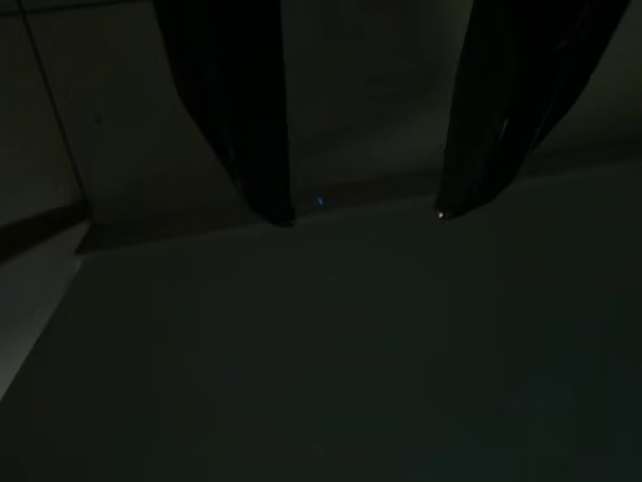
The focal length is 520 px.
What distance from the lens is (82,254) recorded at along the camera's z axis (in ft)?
2.175

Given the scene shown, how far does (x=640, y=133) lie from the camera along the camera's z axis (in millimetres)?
842

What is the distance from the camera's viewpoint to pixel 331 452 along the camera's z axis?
1.050ft

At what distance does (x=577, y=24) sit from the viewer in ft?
0.230

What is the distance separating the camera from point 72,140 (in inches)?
27.29

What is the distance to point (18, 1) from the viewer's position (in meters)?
0.619

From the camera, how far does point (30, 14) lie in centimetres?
62.7

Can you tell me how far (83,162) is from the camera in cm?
70.7
